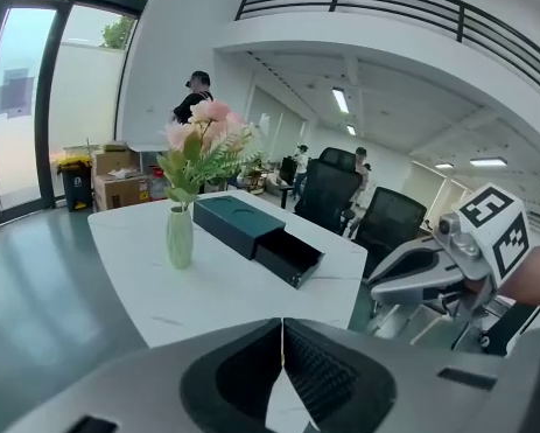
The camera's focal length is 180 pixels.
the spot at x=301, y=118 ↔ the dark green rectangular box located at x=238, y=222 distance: 6.05 m
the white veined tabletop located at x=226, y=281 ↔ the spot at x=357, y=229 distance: 1.48 m
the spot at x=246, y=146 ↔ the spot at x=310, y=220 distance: 1.46 m
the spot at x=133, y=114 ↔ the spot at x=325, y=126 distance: 5.01 m
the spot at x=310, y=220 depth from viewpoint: 1.66 m
